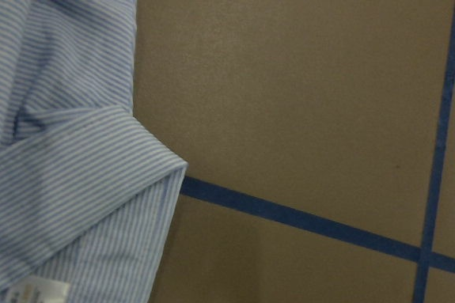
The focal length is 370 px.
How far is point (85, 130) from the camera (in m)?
0.16
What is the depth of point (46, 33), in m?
0.17
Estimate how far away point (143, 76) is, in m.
0.18
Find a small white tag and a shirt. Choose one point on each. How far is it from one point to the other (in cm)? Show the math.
Small white tag: pixel (42, 294), depth ≈ 15.6 cm
Shirt: pixel (63, 190), depth ≈ 15.5 cm
Difference in the image plane ≈ 4.5 cm
Depth difference = 15.6 − 15.5 = 0.1 cm
Straight-line distance = √(difference in the image plane² + depth difference²) = √(4.5² + 0.1²) = 4.5 cm
